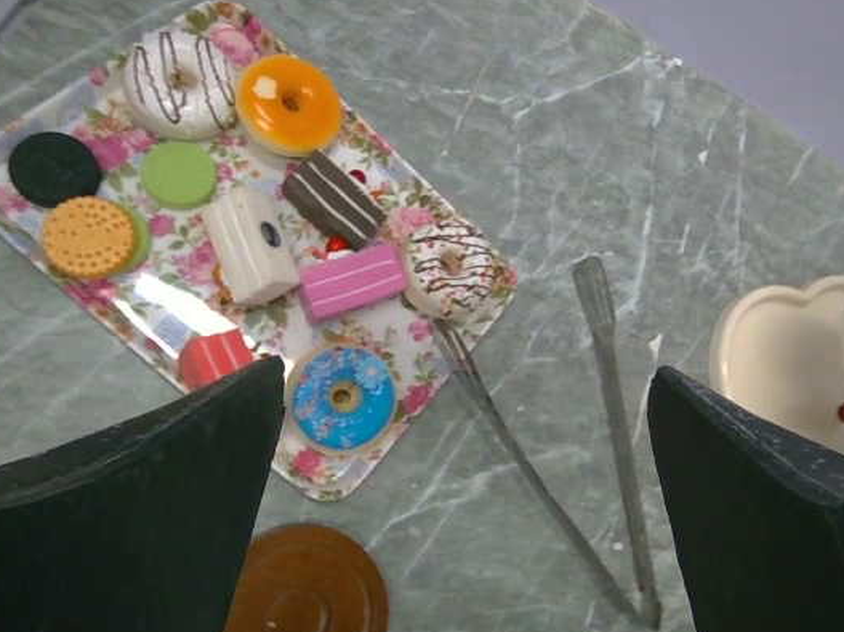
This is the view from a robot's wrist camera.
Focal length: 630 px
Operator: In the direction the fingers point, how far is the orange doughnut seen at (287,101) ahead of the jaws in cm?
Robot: roughly 28.9 centimeters
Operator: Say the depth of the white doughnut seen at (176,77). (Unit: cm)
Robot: roughly 38.9 centimeters
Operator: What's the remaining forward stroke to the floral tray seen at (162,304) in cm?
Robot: roughly 15.8 centimeters
